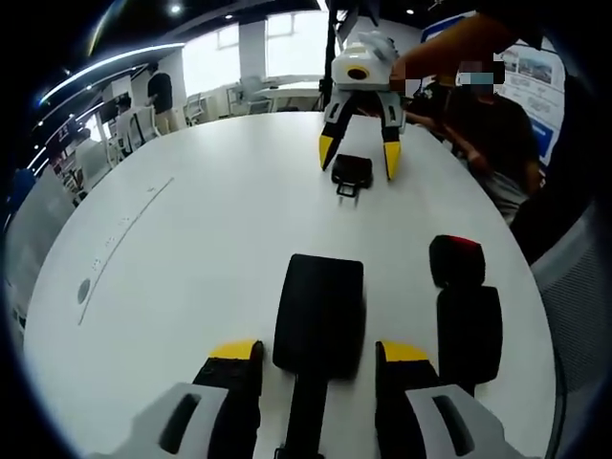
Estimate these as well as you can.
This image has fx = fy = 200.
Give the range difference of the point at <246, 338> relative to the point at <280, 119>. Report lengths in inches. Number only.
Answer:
-14.8
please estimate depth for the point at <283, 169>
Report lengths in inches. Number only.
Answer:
11.0
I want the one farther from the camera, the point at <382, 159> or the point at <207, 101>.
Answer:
point at <207, 101>
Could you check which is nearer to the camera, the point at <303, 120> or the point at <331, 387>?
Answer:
point at <331, 387>
